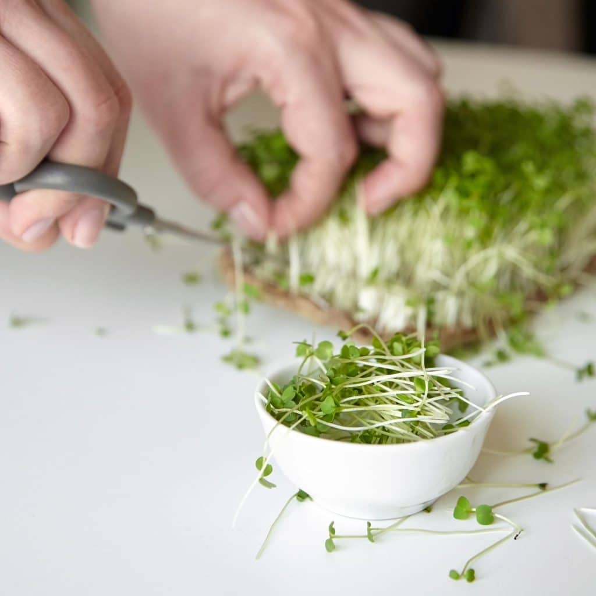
Query: Looking at this photo, what's the depth of the bowl base?
[a] 13.8 inches [b] 19.4 inches
Result: [a] 13.8 inches
Query: Check which of the white ceramic bowl and the spot at 524,380 is farther from the camera.
[a] the white ceramic bowl [b] the spot at 524,380
Result: [b] the spot at 524,380
Query: quick check: the spot at 300,201 or the bowl rim closer to cam?
[a] the bowl rim [b] the spot at 300,201
Result: [a] the bowl rim
Query: Give the 3D distance separating the bowl rim at 410,445 and the white ceramic bowl at 380,464. [inches]
Result: 0.4 inches
Query: Estimate depth: the spot at 226,442.
[a] 22.8 inches [b] 32.4 inches [c] 16.0 inches [d] 11.2 inches
Result: [c] 16.0 inches
Query: Tell me how far into the scene the spot at 62,175 sits, measured from the camera.
[a] 15.2 inches [b] 47.6 inches [c] 8.6 inches [d] 26.9 inches
Result: [a] 15.2 inches
Query: How long would a straight line from the spot at 226,442 to the bowl base at 373,511 be?
[a] 1.5 inches [b] 0.8 inches [c] 5.7 inches [d] 2.9 inches
Result: [d] 2.9 inches
